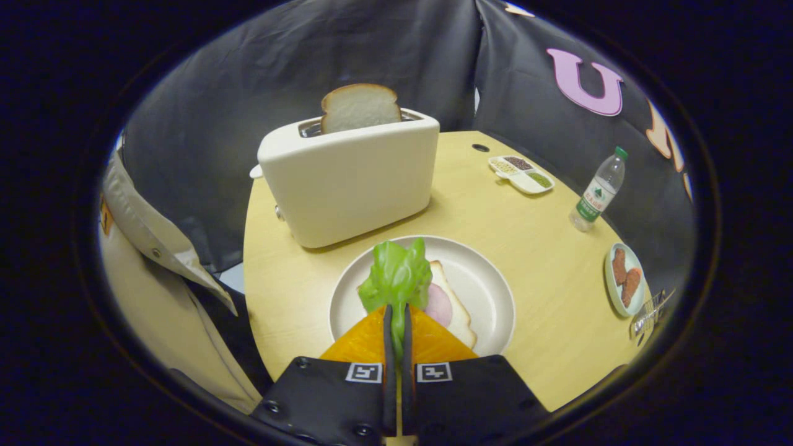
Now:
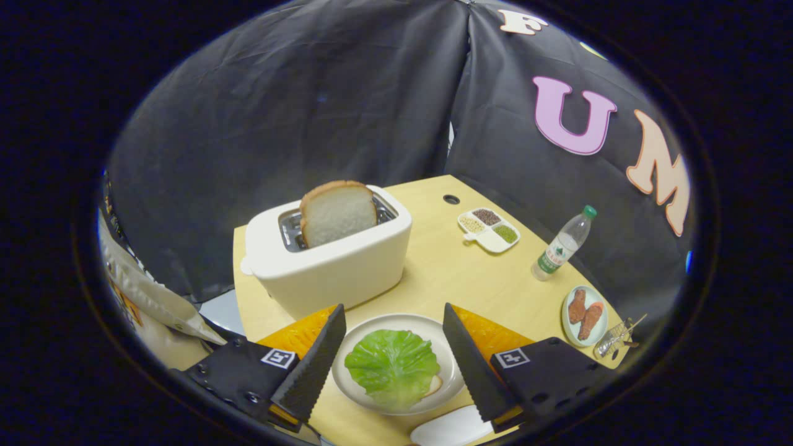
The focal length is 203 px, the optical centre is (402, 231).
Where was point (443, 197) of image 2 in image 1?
[472, 145]
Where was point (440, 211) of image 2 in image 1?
[469, 156]
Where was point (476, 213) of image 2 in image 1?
[507, 159]
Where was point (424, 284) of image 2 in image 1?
[455, 214]
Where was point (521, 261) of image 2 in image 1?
[558, 208]
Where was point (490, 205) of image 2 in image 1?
[521, 156]
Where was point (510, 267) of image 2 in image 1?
[547, 212]
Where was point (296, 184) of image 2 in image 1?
hidden
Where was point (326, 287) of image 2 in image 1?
[338, 187]
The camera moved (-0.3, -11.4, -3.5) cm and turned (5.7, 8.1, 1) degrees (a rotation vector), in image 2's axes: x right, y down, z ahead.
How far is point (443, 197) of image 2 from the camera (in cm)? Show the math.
Same point in image 1: (472, 145)
Lens distortion: too large to triangulate
Estimated depth ≈ 63.2 cm
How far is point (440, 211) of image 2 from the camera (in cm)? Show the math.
Same point in image 1: (469, 156)
Lens distortion: too large to triangulate
Estimated depth ≈ 56.9 cm
